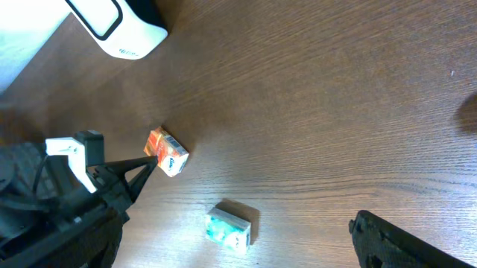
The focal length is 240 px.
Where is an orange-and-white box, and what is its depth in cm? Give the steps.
Position in the image: (162, 146)
Endpoints: (149, 135), (182, 169)
Span in the image = √((182 - 149)² + (169 - 135)²) = 47 px
True span ≈ 8.1 cm
Depth = focal length × true span / span in the image = 240 × 8.1 / 47 = 41.4 cm
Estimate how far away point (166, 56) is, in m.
0.375
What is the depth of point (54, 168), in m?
0.669
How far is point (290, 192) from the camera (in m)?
0.331
